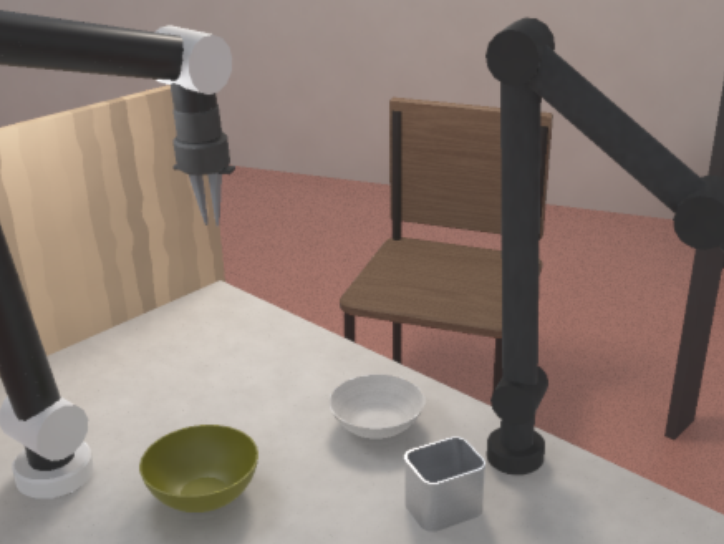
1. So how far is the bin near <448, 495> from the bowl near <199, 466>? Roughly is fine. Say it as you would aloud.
thirty-nine centimetres
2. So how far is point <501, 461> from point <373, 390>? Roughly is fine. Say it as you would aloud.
twenty-seven centimetres
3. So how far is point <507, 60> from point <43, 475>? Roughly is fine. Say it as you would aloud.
eighty-seven centimetres
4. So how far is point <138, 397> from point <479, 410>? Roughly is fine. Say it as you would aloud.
fifty-eight centimetres
